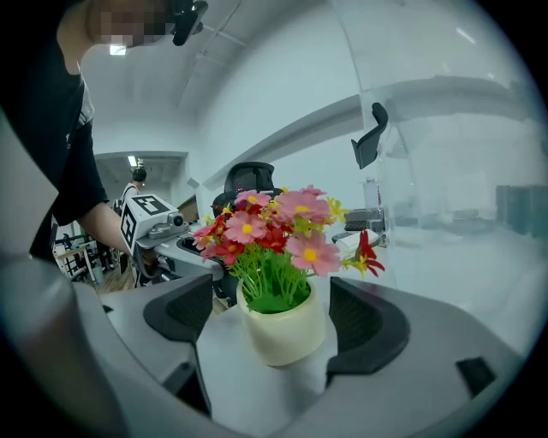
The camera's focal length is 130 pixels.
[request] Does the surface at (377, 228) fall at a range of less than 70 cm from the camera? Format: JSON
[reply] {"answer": true}
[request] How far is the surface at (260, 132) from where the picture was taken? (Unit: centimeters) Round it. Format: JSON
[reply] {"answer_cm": 102}
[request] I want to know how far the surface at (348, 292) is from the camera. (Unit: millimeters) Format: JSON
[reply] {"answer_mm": 61}
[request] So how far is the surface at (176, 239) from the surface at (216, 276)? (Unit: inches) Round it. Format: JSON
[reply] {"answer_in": 4}
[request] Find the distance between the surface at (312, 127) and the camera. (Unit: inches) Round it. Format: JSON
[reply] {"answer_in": 34}
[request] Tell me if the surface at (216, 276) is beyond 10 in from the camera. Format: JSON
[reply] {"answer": false}
